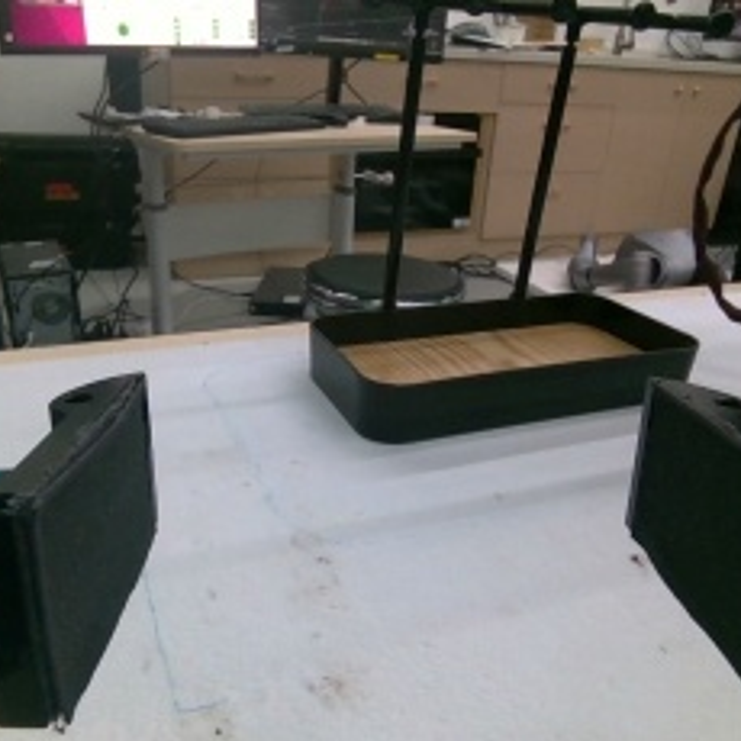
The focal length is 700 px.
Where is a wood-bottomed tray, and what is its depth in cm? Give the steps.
Position in the image: (497, 394)
Opposite edges: (318, 383), (696, 348)
Span in pixels = sqrt((696 - 318)**2 + (383 - 348)**2) = 380 px
Physical span ~ 20.2 cm
Depth = focal length * physical span / span in pixels = 700 * 20.2 / 380 = 37.2 cm
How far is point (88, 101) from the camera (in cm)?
288.3
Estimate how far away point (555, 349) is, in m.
0.423
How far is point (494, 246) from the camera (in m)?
3.146
